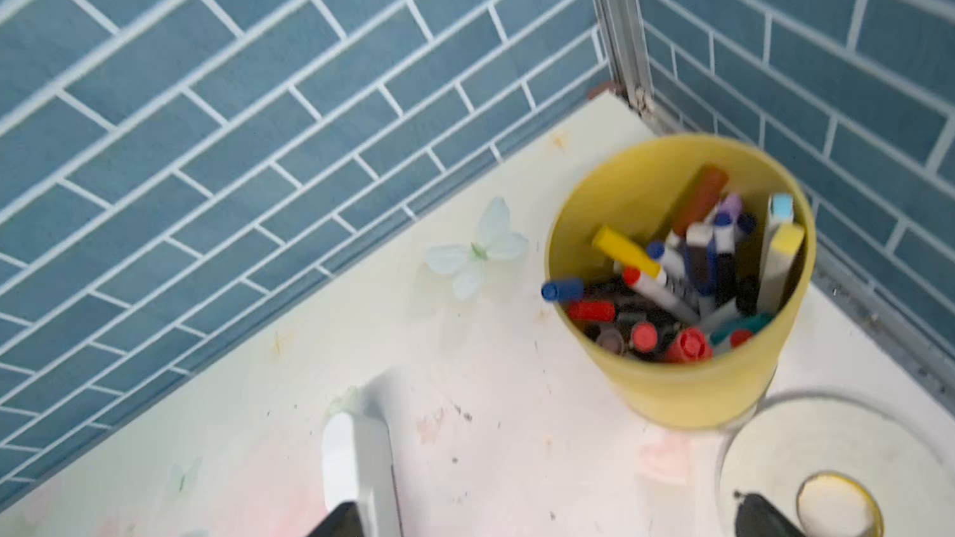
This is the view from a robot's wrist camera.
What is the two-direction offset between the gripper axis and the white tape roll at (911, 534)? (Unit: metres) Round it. 0.20 metres to the right / 0.13 metres down.
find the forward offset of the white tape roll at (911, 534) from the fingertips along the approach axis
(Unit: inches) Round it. About 3 inches.
